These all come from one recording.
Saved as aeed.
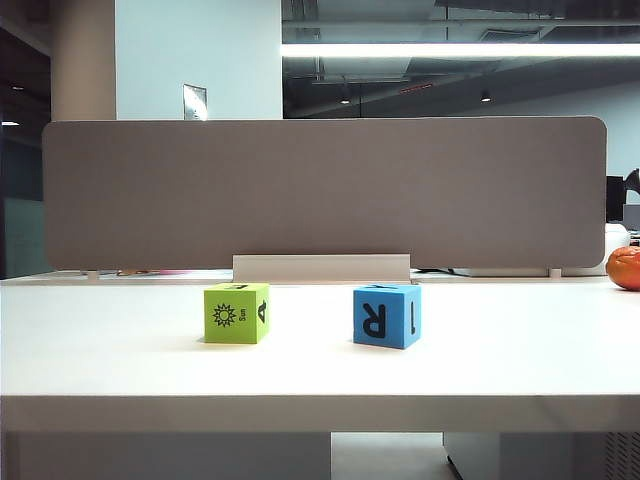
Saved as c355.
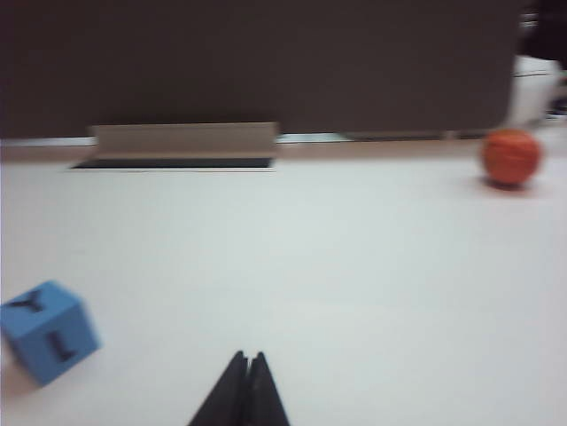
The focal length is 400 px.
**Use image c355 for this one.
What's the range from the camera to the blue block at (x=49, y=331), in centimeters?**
roughly 29.0 centimetres

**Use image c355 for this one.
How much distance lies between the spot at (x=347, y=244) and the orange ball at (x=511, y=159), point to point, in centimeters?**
roughly 26.4 centimetres

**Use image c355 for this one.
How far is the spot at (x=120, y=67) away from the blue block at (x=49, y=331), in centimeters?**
roughly 60.4 centimetres

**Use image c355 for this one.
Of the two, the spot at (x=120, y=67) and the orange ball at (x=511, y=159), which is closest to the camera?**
the orange ball at (x=511, y=159)

